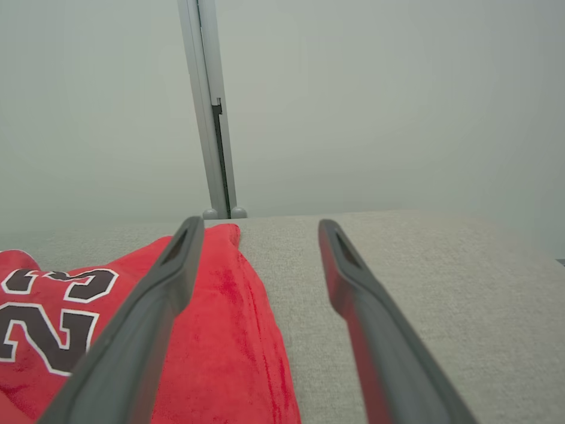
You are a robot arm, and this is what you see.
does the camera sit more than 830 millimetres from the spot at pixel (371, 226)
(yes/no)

No.

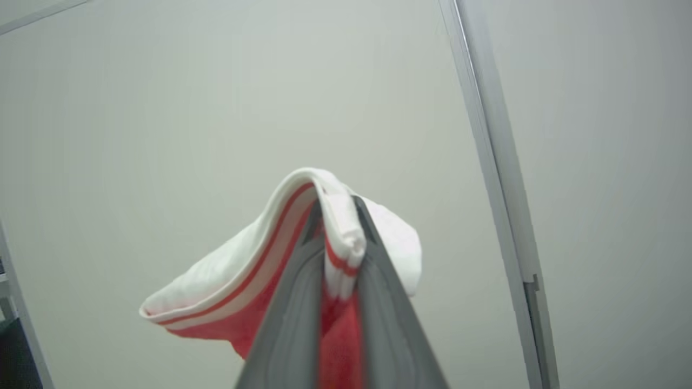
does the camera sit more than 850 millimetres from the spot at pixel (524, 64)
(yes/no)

No.

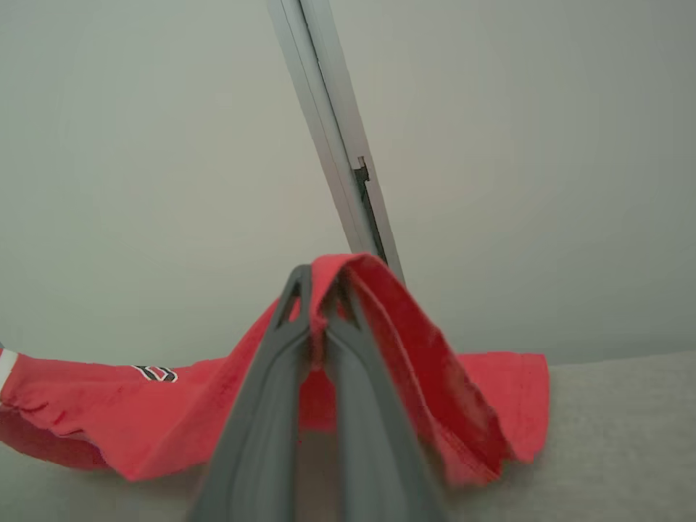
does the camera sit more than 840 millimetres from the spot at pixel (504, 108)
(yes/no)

No.

